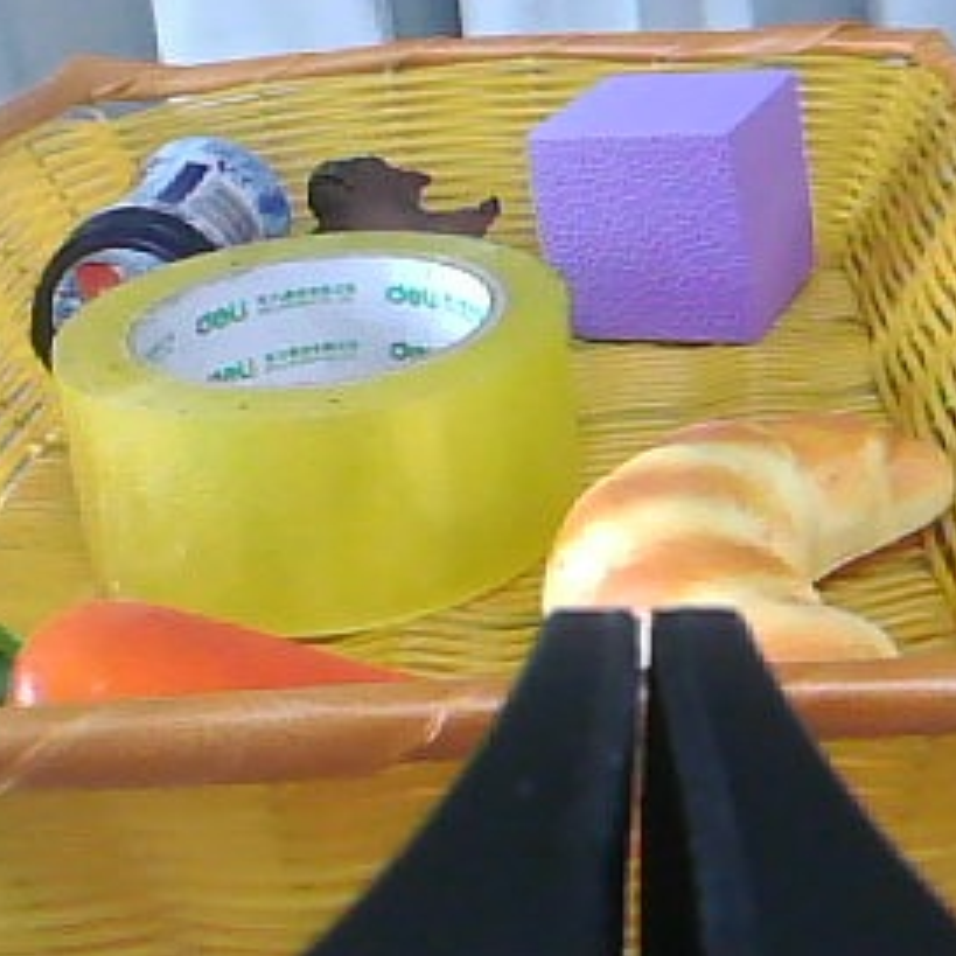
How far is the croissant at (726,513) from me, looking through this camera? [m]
Around 0.304 m.
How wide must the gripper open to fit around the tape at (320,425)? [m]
It measures about 0.104 m.
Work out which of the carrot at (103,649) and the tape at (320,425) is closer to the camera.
That's the carrot.
